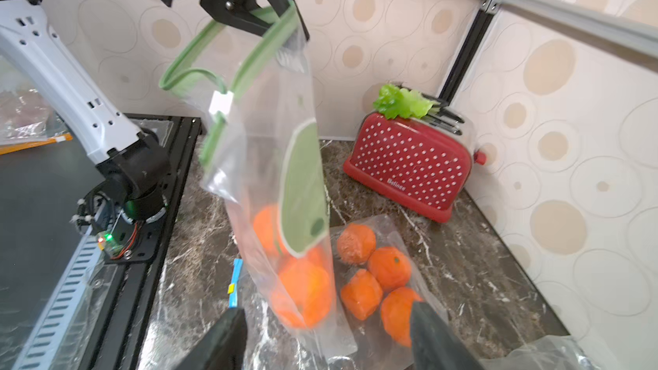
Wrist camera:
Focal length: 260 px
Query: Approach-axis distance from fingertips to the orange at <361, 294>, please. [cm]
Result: ~22.1 centimetres.
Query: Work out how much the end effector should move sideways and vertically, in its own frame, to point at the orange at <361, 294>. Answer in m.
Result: Right 0.050 metres, then down 0.258 metres.
